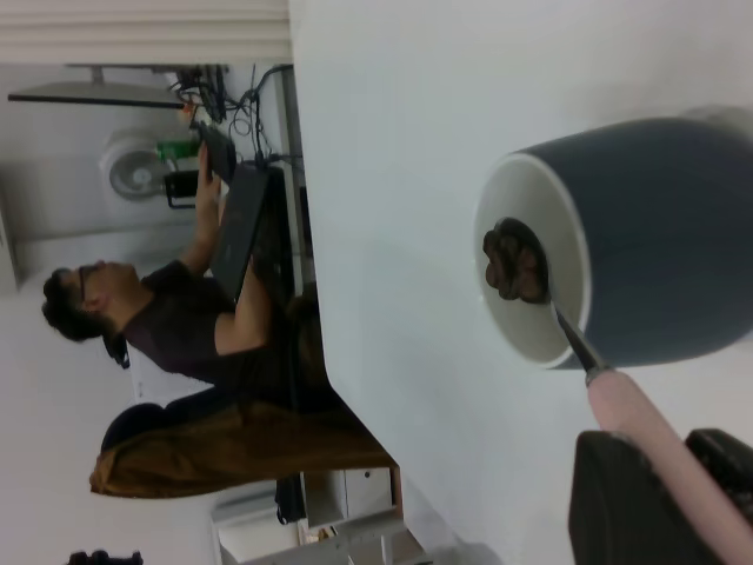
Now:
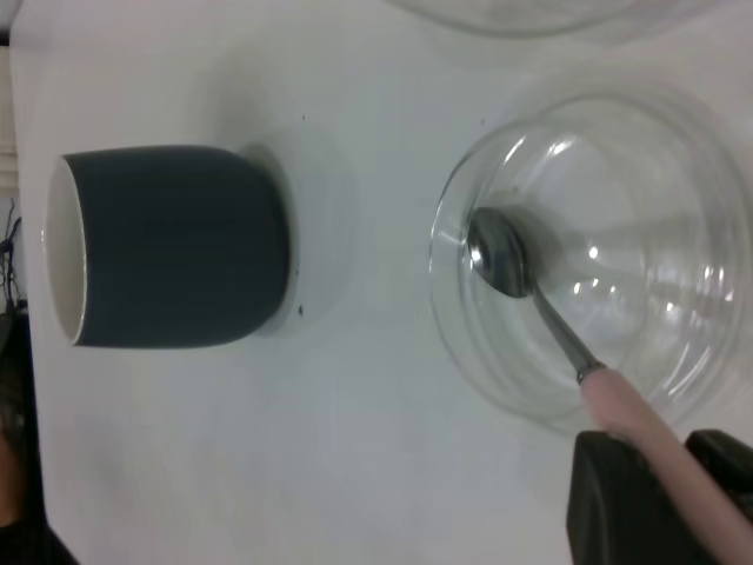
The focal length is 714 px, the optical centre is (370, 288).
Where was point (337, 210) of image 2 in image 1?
out of view
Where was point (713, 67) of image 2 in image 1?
out of view
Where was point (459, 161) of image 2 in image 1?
out of view
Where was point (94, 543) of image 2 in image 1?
[393, 430]
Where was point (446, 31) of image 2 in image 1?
out of view
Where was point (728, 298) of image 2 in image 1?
out of view
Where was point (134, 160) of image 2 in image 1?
[631, 159]
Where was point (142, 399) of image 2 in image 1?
[479, 331]
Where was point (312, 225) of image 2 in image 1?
out of view
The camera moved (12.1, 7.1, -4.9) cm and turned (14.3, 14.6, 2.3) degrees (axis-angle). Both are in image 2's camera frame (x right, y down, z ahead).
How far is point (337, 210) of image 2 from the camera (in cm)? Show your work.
In image 1: out of view, so can't triangulate
Depth: about 28.8 cm
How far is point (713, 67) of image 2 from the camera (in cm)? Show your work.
In image 1: out of view, so can't triangulate
Depth: about 15.7 cm
